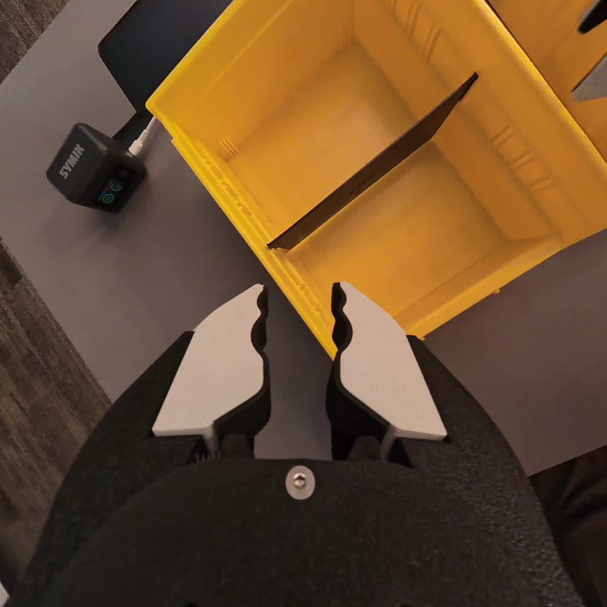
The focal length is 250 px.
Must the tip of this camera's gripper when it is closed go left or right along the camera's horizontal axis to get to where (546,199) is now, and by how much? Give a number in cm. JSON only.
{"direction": "right", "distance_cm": 19.0}

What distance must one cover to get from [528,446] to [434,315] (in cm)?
19.7

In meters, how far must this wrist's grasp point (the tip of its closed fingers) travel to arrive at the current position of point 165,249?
0.26

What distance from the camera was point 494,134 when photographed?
0.658 feet

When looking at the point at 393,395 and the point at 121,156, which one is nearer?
the point at 393,395

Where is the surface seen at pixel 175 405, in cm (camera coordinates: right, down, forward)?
(-3.4, 2.7, 6.7)

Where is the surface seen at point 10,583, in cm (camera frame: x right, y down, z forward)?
(-173.4, 165.5, 150.8)

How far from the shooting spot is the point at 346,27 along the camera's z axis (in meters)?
0.24

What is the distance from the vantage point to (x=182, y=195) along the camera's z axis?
311 millimetres

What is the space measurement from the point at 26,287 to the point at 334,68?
174.9cm

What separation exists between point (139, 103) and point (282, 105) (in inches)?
7.00

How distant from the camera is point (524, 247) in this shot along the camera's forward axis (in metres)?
0.23

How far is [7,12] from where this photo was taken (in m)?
1.12

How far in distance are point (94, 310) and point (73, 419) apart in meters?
1.45

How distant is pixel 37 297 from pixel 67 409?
0.59m

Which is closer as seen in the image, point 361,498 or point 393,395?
point 361,498

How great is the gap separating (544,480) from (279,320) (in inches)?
15.20

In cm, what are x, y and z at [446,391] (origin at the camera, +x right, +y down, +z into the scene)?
(4.1, 2.5, 7.3)

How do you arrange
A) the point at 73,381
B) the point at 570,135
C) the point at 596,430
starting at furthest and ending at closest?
the point at 73,381, the point at 596,430, the point at 570,135

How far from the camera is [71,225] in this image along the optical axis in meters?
0.34

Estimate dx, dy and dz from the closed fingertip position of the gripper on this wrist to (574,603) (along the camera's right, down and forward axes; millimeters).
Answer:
(44, 55, -104)

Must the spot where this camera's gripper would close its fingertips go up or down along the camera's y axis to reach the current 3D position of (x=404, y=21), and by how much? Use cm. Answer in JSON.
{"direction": "up", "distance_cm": 21.8}

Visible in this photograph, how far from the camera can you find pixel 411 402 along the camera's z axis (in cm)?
6.9

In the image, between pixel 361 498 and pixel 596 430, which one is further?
pixel 596 430

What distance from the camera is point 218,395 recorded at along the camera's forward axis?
7.0cm

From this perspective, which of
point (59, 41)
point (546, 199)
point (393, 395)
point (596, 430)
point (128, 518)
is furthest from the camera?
point (59, 41)

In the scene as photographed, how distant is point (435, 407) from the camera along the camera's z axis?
0.07m
